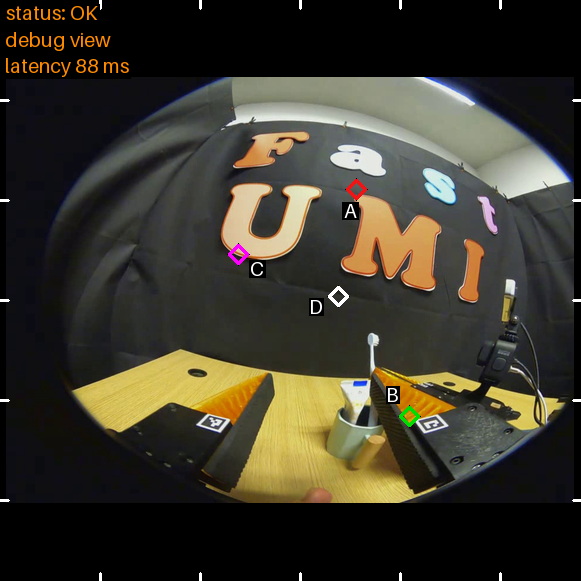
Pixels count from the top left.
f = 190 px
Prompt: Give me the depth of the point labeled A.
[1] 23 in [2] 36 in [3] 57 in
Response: 1

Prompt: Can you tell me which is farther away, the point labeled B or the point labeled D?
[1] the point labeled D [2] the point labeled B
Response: 1

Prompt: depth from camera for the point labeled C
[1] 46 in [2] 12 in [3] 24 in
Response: 3

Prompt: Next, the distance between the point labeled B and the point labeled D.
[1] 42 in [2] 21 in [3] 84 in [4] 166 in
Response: 2

